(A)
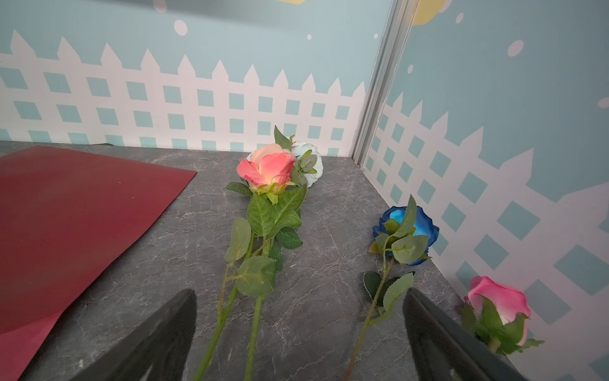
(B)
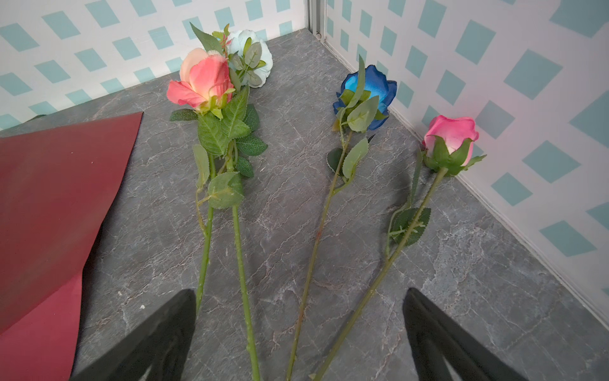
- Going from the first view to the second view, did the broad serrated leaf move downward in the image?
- No
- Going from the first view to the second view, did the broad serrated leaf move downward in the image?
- No
